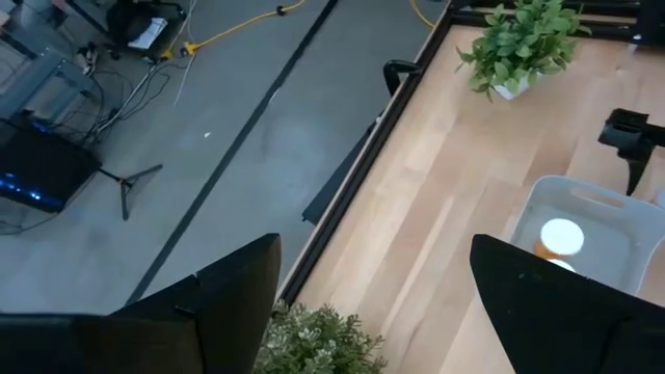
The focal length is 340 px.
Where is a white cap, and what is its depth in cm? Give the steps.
Pixel: (562, 235)
Opposite edges: (562, 219), (562, 255)
Size in pixels = 255 - 219 = 36 px
True size: about 4.5 cm
Depth = focal length * true size / size in pixels = 340 * 4.5 / 36 = 42.5 cm
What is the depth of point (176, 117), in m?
2.372
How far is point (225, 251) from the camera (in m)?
1.737
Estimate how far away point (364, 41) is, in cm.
210.5
